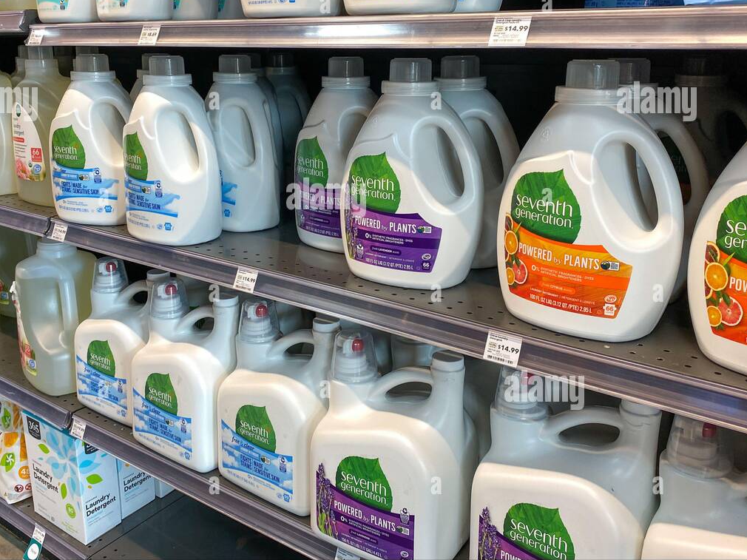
Width-wise, the green leaf logo at (x=546, y=206) comes in at 64 mm.
Seen from the camera, the cardboard detergent box at (x=72, y=481) lies at a depth of 1664 mm.
The white plastic jug at (x=589, y=216) is approximately 185 mm in width.
